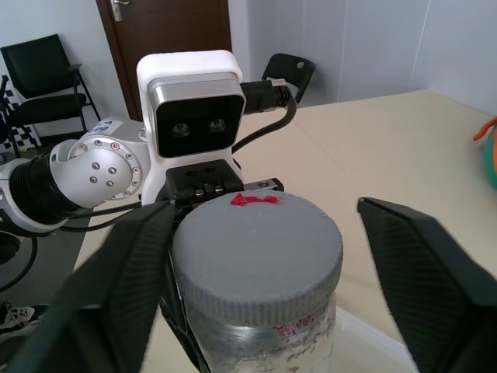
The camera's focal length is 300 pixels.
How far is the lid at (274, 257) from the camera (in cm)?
8.0
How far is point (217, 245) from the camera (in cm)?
8.5
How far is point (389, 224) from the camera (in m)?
0.084
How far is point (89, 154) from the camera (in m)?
0.227
